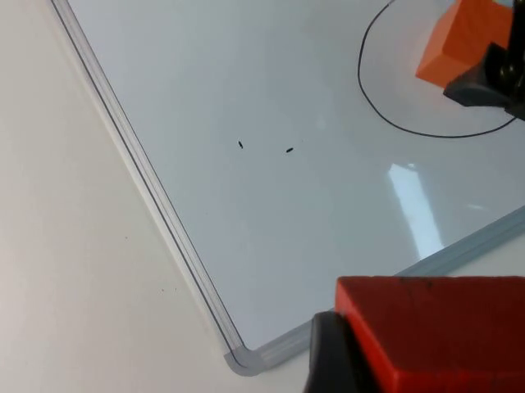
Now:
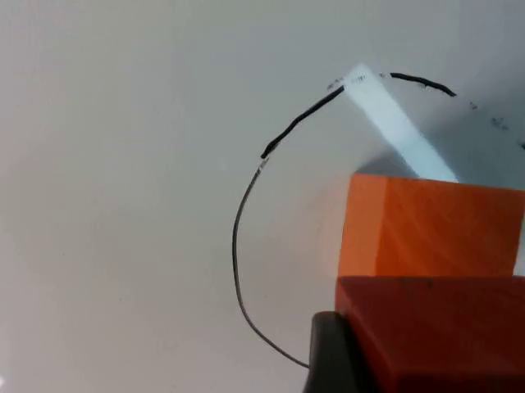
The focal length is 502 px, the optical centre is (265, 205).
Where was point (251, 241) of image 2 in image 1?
[370, 47]
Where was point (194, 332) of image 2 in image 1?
[326, 86]
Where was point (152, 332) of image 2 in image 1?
[303, 79]
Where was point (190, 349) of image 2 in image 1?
[321, 94]
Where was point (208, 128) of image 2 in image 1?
out of view
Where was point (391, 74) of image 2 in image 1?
out of view
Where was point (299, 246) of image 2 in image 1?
[395, 57]
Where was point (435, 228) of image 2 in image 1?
[479, 24]
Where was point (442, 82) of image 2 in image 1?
out of view
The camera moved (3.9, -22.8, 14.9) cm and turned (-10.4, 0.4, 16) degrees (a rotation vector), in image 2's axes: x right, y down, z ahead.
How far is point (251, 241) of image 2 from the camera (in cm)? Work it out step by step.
Match in image 1: (370, 47)
Lens distortion: small
Without the rotation = (370, 47) rotated by (10.4, -0.4, -16) degrees = (310, -84)
Parallax in y = -84 − 241 = -325 px
Pixels from centre = -84 − 205 = -289 px
Depth = (focal length × move down − pixels from centre × move ahead) / parallax = (502 × (-22.8) − (-289) × 14.9) / (-325) = (-11445.6 − (-4306.1)) / (-325) = -7139.5 / (-325) = 22.0 cm
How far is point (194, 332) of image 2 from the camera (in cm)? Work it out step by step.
Match in image 1: (326, 86)
Lens distortion: small
Without the rotation = (326, 86) rotated by (10.4, -0.4, -16) degrees = (276, -27)
Parallax in y = -27 − 332 = -359 px
Pixels from centre = -27 − 205 = -232 px
Depth = (focal length × move down − pixels from centre × move ahead) / parallax = (502 × (-22.8) − (-232) × 14.9) / (-359) = (-11445.6 − (-3456.8)) / (-359) = -7988.8 / (-359) = 22.3 cm
